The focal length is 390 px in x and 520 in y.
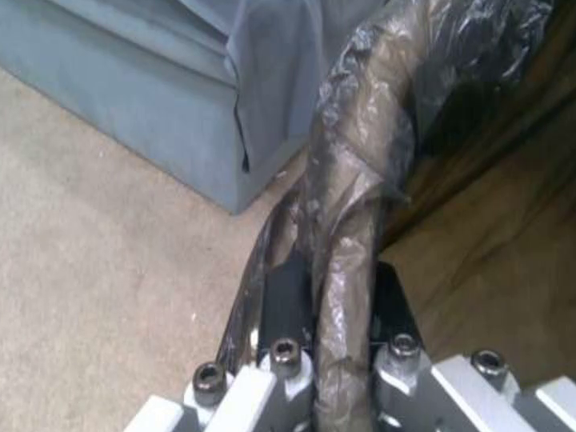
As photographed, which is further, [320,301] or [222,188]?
[222,188]

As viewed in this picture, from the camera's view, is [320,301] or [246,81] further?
[246,81]

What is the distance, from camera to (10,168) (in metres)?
0.629

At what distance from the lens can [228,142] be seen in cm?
55.8

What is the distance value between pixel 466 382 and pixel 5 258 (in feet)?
2.027

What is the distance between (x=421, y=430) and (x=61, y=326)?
1.685 feet

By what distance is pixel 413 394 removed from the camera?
9.1cm

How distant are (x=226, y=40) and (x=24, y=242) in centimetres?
36.9

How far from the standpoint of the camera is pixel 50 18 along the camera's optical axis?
0.648 metres

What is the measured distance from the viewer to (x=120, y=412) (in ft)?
1.422

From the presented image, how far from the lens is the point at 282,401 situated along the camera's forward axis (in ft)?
0.298

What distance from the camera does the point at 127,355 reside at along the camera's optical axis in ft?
1.562

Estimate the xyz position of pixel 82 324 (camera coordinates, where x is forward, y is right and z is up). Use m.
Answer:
(0.493, -0.263, -0.104)

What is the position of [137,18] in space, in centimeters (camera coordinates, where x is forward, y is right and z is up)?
(50.3, -19.1, 18.7)

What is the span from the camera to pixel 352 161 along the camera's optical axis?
113 millimetres

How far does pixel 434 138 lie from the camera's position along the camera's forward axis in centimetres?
12.9

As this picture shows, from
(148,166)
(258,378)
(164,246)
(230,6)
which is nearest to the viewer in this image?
(258,378)

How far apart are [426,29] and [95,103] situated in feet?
2.299

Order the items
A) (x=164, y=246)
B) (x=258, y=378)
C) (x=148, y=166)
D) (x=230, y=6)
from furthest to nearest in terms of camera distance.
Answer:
(x=148, y=166) → (x=164, y=246) → (x=230, y=6) → (x=258, y=378)

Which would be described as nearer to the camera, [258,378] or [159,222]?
[258,378]

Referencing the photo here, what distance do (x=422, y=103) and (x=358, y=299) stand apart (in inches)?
1.98

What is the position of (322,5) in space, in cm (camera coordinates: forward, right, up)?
(51.8, 4.5, 20.5)

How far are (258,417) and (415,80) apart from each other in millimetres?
84
